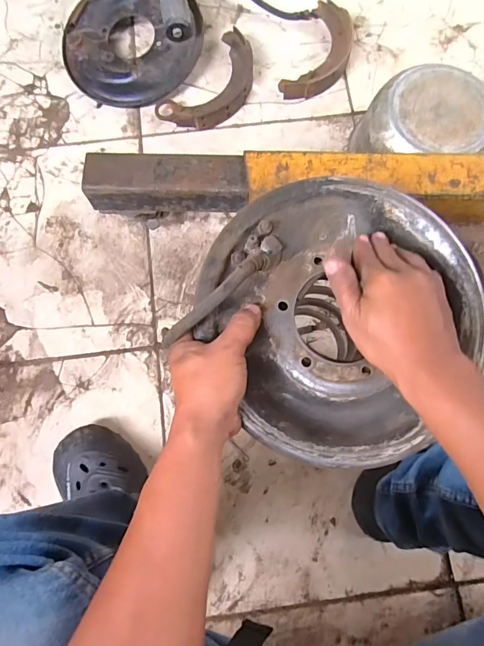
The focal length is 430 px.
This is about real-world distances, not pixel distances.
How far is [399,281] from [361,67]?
670mm

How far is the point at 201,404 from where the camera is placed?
0.335 meters

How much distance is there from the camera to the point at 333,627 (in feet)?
2.001

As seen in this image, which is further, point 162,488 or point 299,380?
point 299,380

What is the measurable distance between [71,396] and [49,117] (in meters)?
0.524

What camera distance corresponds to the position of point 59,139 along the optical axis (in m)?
0.793

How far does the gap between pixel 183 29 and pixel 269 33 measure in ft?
0.596

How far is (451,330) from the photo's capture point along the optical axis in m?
0.345

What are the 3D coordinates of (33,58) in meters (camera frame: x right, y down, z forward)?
(-0.404, -0.512, 0.824)

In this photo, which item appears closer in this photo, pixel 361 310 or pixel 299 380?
pixel 361 310

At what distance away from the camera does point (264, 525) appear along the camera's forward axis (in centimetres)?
64.1

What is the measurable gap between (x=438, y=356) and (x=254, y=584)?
486 millimetres

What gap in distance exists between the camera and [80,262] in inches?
29.10

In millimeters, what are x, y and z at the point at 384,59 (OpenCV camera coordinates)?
(274, -508, 822)

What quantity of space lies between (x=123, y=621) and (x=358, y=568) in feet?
1.617

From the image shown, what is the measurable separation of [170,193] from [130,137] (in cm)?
27.8

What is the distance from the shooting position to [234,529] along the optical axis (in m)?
0.639

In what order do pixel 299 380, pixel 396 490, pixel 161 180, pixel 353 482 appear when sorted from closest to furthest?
pixel 299 380
pixel 396 490
pixel 161 180
pixel 353 482

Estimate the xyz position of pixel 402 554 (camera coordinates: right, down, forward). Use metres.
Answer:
(0.238, 0.344, 0.634)

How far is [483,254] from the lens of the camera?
74.0 cm

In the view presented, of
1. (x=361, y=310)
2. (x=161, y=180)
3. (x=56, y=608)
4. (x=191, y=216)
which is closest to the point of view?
(x=56, y=608)

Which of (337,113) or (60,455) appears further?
(337,113)

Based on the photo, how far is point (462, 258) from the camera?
0.409 m
